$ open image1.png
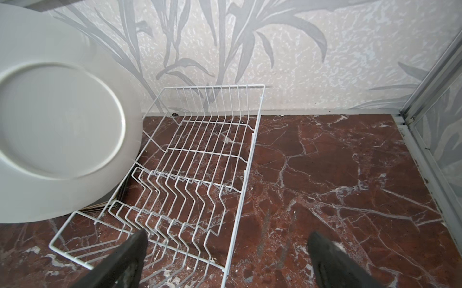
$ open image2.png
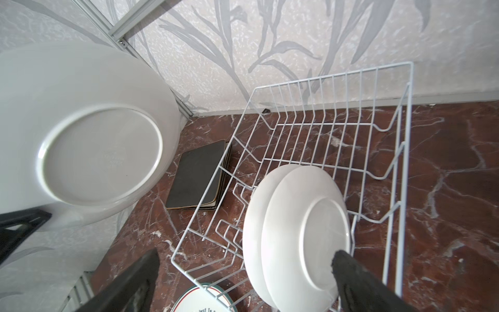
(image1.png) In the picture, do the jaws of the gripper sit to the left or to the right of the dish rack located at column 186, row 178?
right

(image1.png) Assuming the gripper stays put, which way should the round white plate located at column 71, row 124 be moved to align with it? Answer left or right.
right

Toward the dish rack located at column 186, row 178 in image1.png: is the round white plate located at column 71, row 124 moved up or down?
down

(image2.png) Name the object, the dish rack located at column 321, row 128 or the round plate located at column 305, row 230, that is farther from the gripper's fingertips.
dish rack

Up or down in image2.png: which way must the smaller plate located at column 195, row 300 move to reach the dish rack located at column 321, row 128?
up

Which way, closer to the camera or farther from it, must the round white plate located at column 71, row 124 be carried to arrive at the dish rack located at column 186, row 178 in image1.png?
farther

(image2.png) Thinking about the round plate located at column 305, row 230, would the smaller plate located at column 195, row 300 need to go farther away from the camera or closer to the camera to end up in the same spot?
closer

